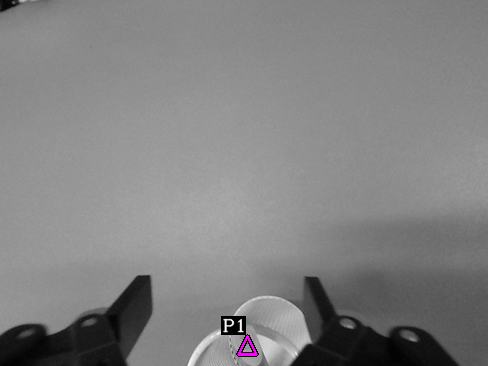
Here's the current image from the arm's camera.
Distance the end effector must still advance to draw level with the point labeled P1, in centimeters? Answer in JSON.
{"answer_cm": 2.2}
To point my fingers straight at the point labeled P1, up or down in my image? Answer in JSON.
{"answer": "down"}
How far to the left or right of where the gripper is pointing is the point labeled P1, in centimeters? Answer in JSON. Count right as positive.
{"right_cm": 1.1}
